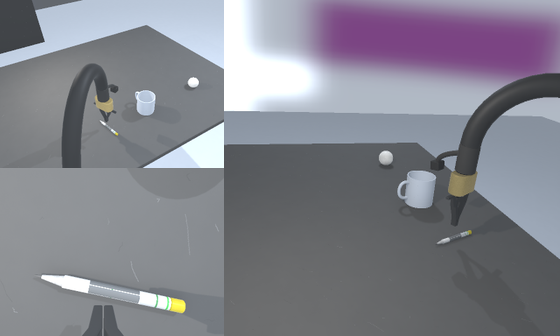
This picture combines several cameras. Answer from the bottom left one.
Need the left-right offset of the marker at [116, 292] wrt the fingertips. [cm] Don't use digits.
=> right by one centimetre
How far must I push the gripper forward so the fingertips line up with the marker at [116, 292]? [cm] Don't use digits.
=> four centimetres
